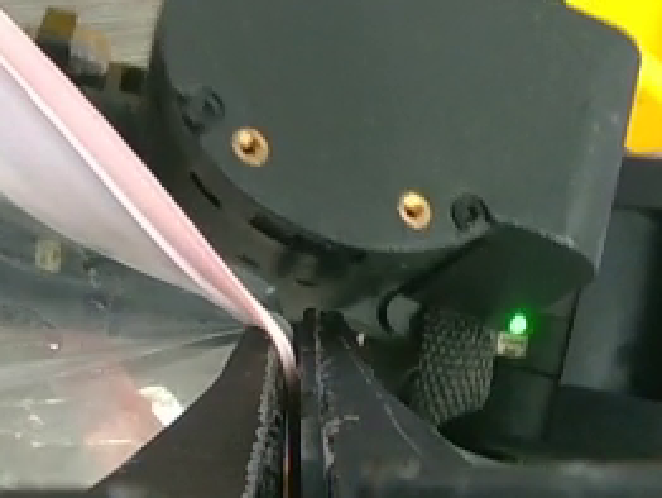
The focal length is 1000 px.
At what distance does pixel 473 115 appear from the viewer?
5.03 inches

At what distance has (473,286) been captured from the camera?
15.4 centimetres

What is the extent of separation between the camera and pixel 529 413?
0.618 ft

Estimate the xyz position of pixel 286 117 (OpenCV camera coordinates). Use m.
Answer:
(-0.005, -0.016, 0.121)

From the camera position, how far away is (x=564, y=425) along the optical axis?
0.610ft

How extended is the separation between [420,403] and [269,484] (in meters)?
0.09

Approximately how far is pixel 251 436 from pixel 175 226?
49 millimetres

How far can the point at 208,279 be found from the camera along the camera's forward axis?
14.1cm

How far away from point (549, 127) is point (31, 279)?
91 mm

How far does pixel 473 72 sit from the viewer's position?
0.423ft

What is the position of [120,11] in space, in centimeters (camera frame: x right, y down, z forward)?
(-7.0, -7.9, 32.5)

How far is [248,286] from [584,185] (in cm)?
5.0

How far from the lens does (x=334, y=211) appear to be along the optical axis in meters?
0.12

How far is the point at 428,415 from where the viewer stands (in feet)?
0.59

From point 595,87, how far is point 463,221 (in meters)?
0.03

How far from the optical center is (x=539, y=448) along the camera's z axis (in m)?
0.19

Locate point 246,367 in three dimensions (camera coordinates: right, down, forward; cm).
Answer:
(-1.0, 1.5, 12.3)
